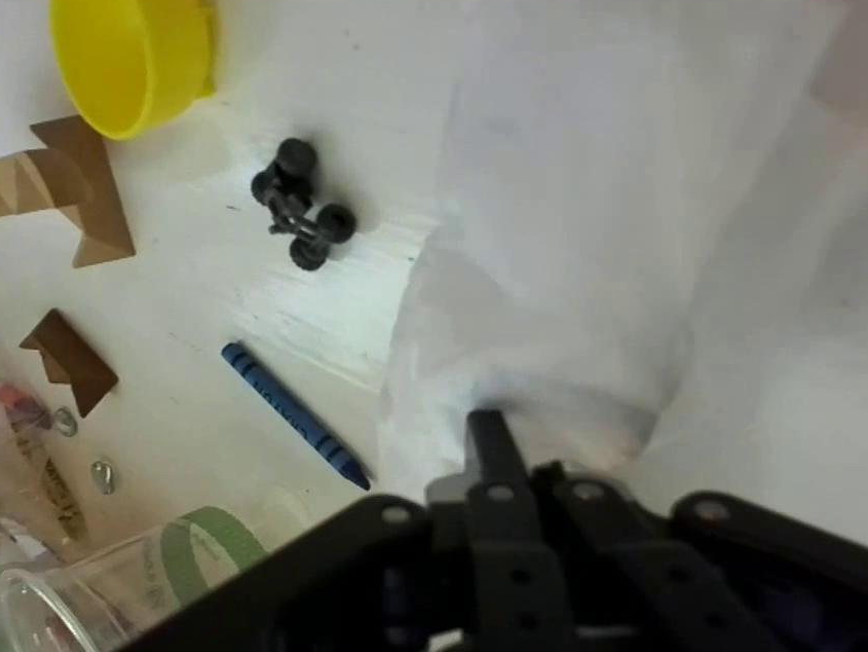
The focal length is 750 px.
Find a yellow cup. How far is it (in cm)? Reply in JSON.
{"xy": [130, 30], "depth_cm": 25.9}
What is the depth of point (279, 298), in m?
0.30
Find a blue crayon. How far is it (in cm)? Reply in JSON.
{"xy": [258, 377], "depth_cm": 31.8}
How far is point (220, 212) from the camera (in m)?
0.30
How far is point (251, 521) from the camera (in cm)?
38.3
